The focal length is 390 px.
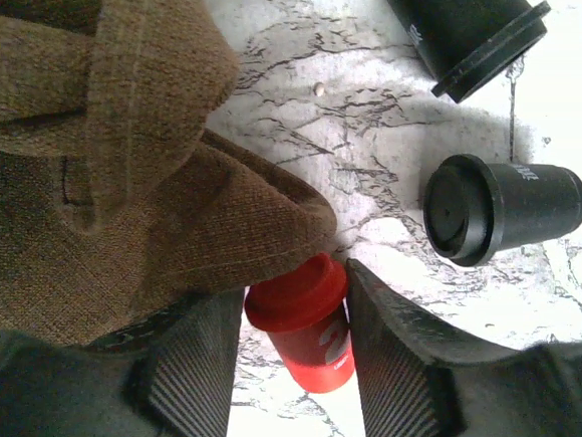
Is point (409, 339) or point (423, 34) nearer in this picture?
point (409, 339)

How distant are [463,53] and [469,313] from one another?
0.325ft

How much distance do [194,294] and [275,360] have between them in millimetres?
70

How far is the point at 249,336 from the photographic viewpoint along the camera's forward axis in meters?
0.16

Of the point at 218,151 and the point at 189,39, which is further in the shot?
the point at 218,151

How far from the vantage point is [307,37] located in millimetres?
134

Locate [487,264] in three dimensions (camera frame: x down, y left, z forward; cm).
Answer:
(1.8, -7.6, 15.0)

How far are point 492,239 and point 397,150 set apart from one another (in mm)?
47

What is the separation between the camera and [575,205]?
120mm

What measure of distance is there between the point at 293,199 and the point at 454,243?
5.3 cm

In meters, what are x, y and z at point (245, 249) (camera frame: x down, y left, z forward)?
(0.009, 0.013, 0.112)

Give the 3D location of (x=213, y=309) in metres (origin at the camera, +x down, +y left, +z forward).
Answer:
(0.023, 0.020, 0.101)

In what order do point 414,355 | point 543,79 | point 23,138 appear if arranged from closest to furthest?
1. point 414,355
2. point 23,138
3. point 543,79

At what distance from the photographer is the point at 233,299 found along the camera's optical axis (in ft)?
0.40

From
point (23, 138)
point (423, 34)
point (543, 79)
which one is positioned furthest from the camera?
point (543, 79)

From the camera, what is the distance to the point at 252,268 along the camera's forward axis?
112 mm

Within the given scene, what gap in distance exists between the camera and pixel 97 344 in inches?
2.86

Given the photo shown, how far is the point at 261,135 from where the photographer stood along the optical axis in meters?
0.14

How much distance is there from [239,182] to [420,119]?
0.229 ft

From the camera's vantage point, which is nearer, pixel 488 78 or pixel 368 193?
pixel 488 78

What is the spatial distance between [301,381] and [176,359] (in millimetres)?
83

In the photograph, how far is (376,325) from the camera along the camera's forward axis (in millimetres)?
89

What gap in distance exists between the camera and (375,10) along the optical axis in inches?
5.15
